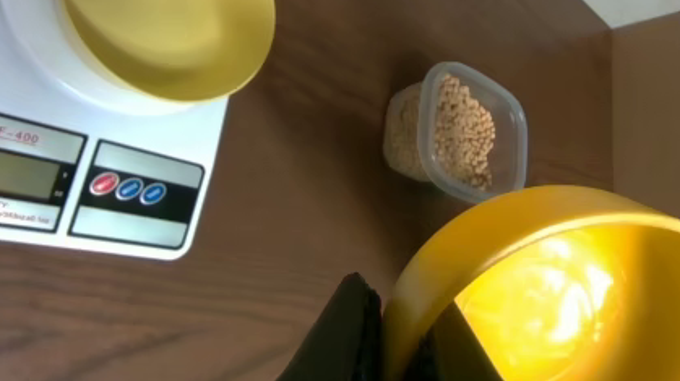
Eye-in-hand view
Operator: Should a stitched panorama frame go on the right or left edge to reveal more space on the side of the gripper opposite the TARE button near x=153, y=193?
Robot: right
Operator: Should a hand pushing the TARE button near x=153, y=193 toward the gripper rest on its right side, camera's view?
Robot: no
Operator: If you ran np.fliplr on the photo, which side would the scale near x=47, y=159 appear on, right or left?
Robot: right
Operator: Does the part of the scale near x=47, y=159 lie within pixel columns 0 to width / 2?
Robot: yes
